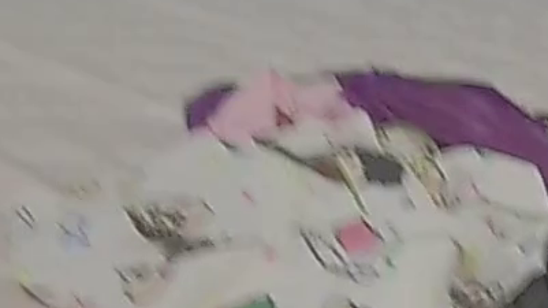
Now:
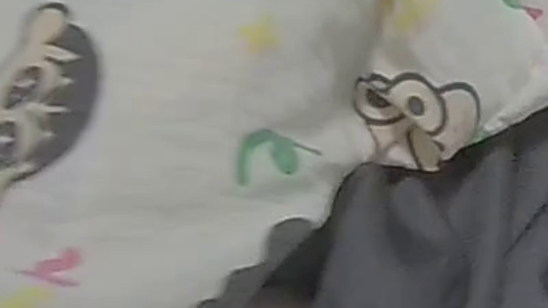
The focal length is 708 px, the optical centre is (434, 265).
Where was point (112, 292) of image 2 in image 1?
out of view
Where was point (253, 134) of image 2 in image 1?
out of view
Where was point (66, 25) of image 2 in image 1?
out of view
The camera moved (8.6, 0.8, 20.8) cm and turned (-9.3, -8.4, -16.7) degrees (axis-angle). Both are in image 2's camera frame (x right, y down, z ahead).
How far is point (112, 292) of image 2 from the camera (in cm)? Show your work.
Match in image 1: out of view, so can't triangulate
Depth: about 11.3 cm
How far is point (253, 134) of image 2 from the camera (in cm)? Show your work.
Match in image 1: out of view, so can't triangulate
Depth: about 12.7 cm
